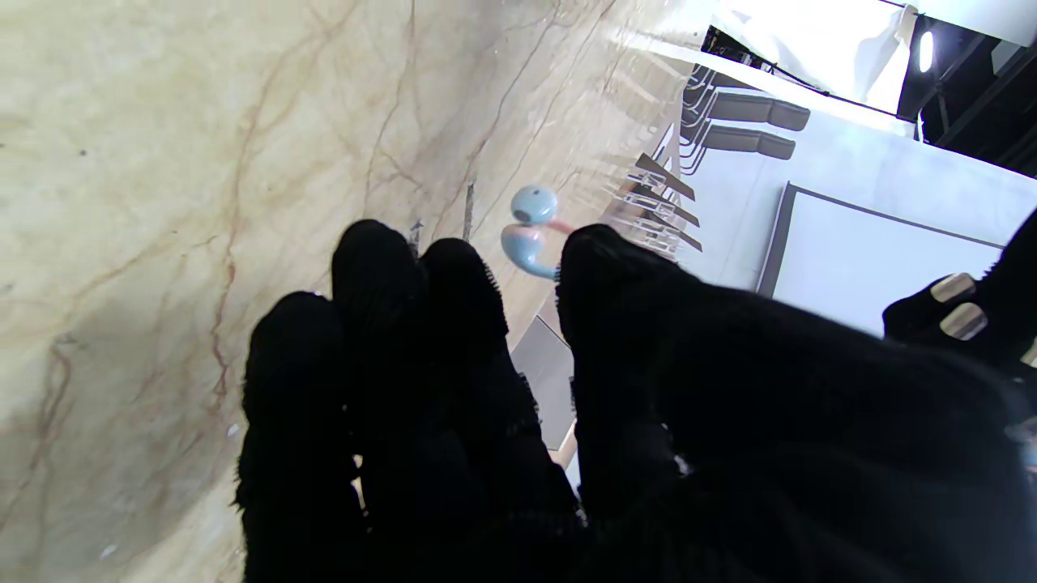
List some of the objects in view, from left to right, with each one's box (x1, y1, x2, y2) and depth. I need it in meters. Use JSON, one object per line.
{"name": "gray chair", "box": [681, 122, 796, 174], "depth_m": 1.060}
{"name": "gray chair", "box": [684, 65, 755, 106], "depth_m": 1.103}
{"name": "gray chair", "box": [708, 93, 810, 131], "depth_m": 1.074}
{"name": "whiteboard", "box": [759, 185, 1001, 337], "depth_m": 0.840}

